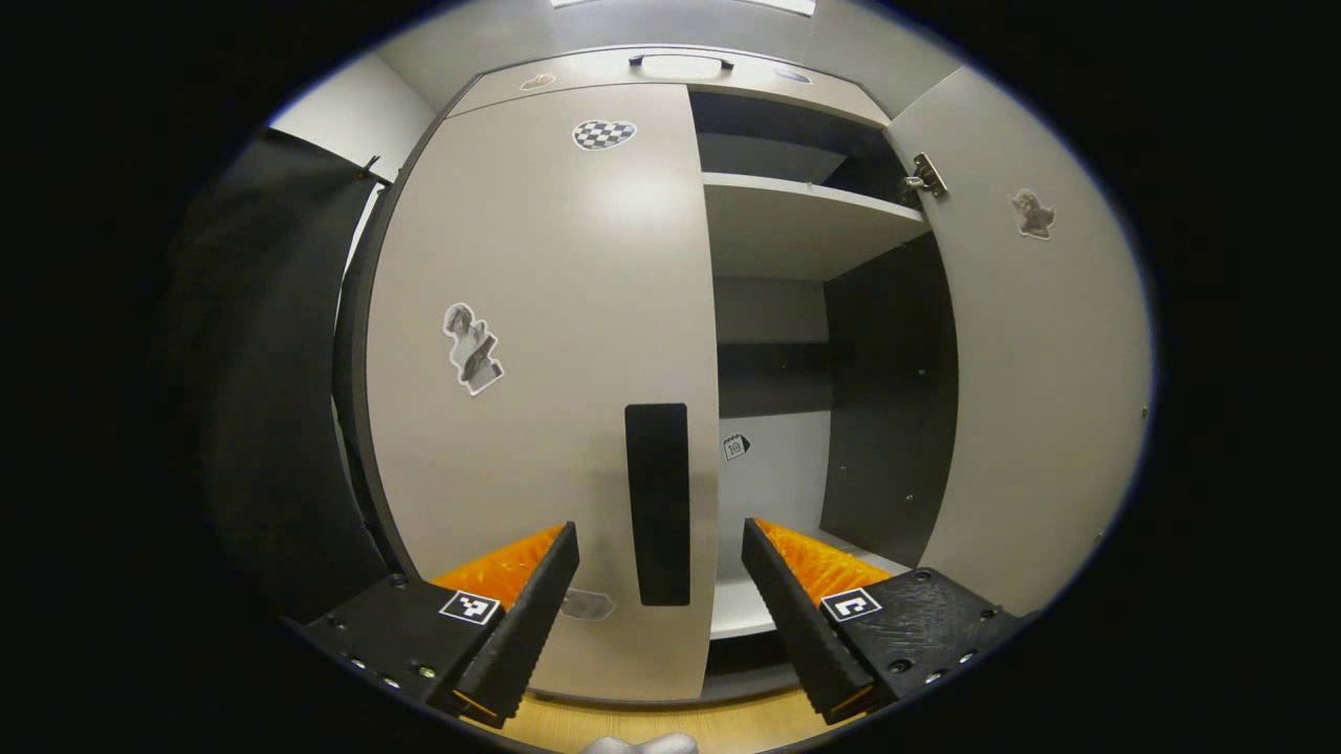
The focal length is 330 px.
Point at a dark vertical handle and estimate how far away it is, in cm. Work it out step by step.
Position in the image: (658, 503)
Edges: (631, 506), (690, 503)
Apparent size = sqrt((690 - 631)^2 + (506 - 503)^2) = 59 px
Real size ≈ 3.2 cm
Depth = focal length * real size / apparent size = 330 * 3.2 / 59 = 17.9 cm
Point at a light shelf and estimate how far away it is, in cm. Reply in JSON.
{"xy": [807, 221], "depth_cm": 25.8}
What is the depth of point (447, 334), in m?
0.183
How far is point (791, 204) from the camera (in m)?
0.228
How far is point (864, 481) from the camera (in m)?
0.379
